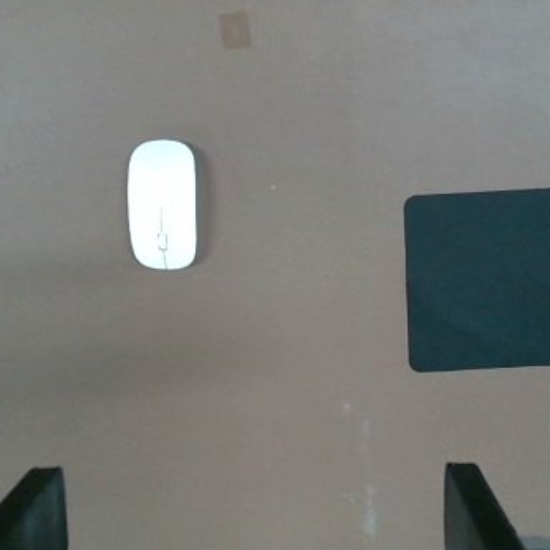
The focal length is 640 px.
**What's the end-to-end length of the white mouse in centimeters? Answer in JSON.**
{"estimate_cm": 11.2}

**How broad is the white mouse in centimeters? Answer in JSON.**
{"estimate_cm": 5.7}

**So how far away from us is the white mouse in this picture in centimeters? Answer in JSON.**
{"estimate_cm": 54.7}

